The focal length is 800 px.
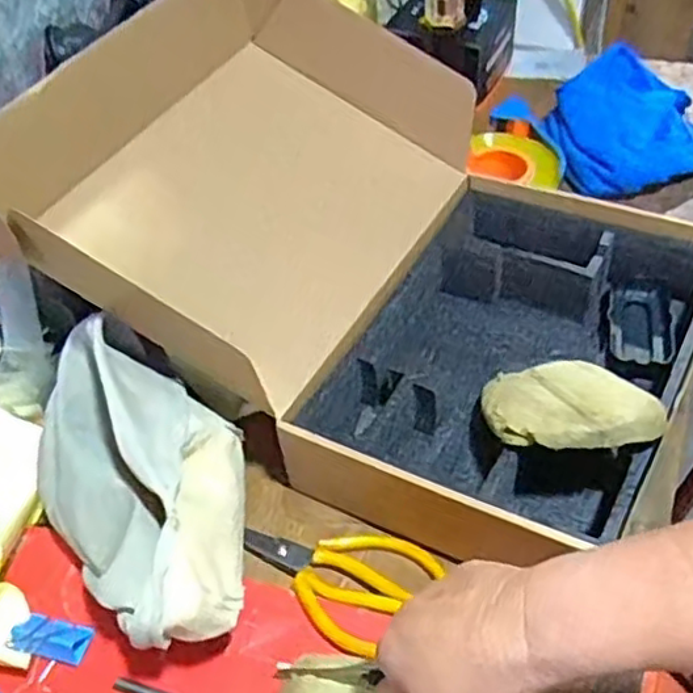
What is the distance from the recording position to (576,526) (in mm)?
584

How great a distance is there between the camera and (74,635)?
0.542m

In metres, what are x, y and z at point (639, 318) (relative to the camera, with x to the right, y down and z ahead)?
(0.264, -0.024, 0.717)

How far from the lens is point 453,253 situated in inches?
28.74

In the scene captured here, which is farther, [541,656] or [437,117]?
[437,117]

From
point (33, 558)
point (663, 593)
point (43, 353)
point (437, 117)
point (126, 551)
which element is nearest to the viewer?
point (663, 593)

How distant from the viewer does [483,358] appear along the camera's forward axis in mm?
701

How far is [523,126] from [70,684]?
27.51 inches

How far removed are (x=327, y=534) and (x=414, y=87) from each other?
42.4 cm

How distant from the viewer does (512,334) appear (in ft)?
2.355

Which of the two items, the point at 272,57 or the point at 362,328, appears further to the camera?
the point at 272,57

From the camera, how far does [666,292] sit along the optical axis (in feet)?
2.401

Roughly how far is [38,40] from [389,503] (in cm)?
60.7

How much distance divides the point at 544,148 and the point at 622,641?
2.194 ft

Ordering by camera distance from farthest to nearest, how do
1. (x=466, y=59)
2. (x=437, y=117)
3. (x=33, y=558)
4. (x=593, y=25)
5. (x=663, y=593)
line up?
(x=593, y=25) > (x=466, y=59) > (x=437, y=117) > (x=33, y=558) > (x=663, y=593)

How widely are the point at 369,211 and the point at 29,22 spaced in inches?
15.53

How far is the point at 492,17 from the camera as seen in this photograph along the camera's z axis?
990 millimetres

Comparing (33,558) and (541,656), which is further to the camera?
(33,558)

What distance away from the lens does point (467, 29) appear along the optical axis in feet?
3.181

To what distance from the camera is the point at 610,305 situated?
28.71 inches

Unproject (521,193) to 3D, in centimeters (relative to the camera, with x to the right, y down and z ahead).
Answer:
(16.5, -14.2, 76.1)

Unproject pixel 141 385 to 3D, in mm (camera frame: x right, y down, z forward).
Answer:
(-150, 29, 584)

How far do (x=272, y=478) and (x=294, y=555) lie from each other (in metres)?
0.080
